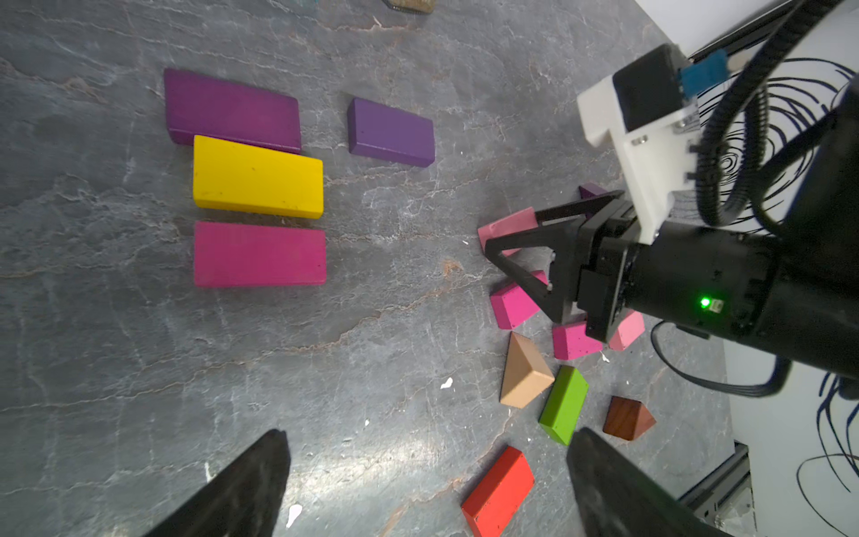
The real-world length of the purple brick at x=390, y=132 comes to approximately 6.3 centimeters.
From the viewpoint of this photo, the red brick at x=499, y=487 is 22.3 centimeters away.
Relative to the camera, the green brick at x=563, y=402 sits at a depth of 27.1 centimeters.
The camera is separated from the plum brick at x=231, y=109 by 15.4 centimeters.
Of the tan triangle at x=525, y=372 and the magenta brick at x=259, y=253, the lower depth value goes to the magenta brick.
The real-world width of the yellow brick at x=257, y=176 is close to 3.2 centimeters.
